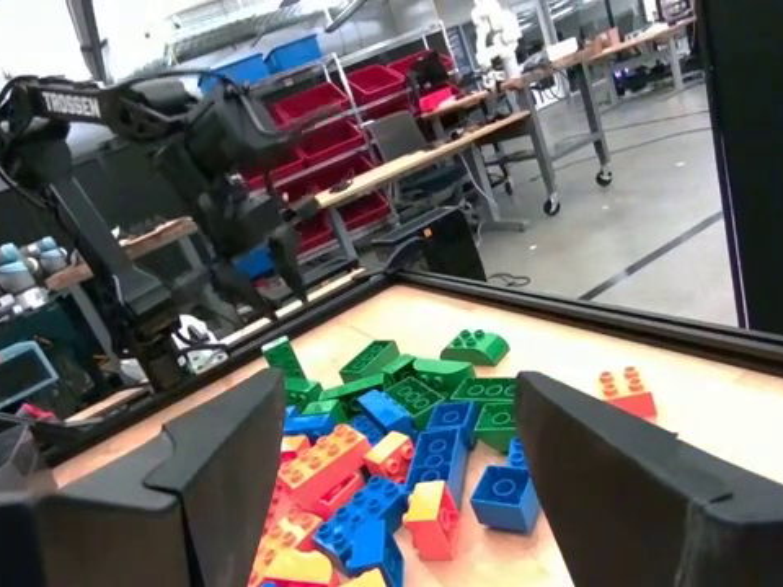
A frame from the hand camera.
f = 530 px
> To keep clear of the green block at pixel (478,348), which way should the gripper head, left or right, from the camera's view?
left
> Suppose the picture is drawn on a screen starting at its top row. Which shows up first, the blue block at pixel (504,499) or the green block at pixel (478,348)?
the green block
